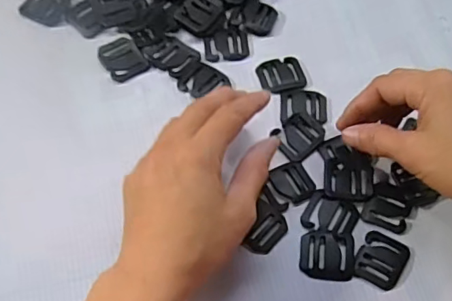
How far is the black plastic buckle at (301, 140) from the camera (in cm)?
37.2
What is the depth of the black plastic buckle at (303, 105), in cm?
38.4
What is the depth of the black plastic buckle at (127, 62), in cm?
39.3
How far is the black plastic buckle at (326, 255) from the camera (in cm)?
33.5
